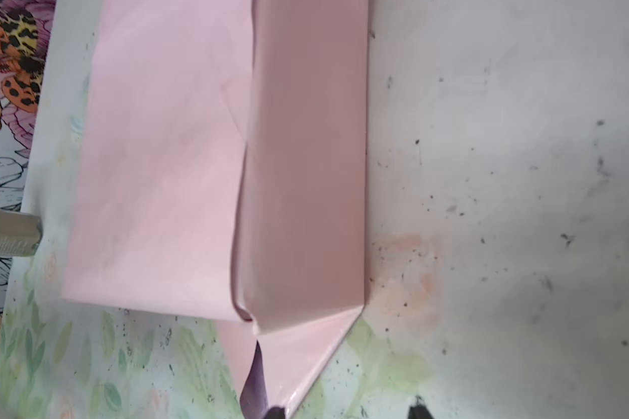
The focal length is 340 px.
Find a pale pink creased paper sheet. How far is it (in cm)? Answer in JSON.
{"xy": [192, 113], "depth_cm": 12.7}
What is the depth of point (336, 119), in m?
0.149
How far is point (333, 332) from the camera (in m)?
0.174
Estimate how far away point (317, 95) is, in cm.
13.7
